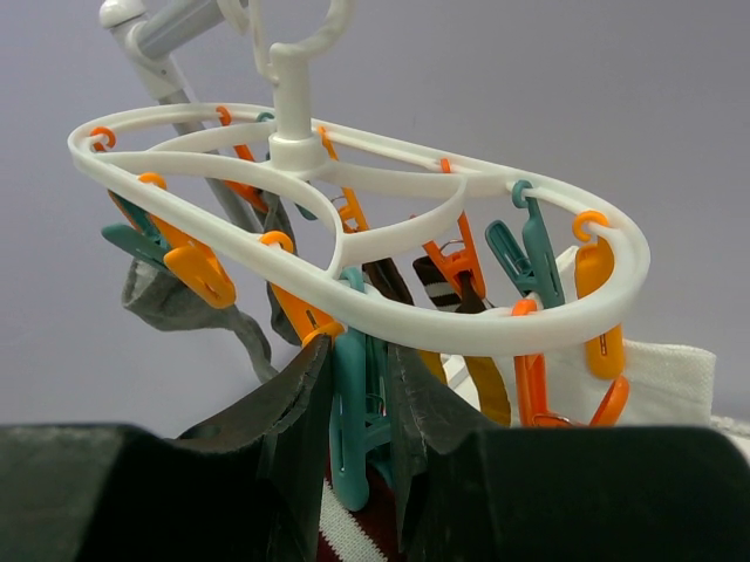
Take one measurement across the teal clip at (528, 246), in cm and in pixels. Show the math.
True span ≈ 2.5 cm
Endpoints: (496, 256), (549, 240)
Apparent span = √((549 - 496)² + (256 - 240)²) = 55 px
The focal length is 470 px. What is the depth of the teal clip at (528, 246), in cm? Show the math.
Depth = focal length · true span / apparent span = 470 · 2.5 / 55 = 21.4 cm
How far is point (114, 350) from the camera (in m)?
0.597
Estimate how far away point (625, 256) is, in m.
0.156
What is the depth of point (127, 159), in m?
0.192
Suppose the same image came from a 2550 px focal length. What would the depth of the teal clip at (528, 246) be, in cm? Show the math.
Depth = focal length · true span / apparent span = 2550 · 2.5 / 55 = 115.9 cm
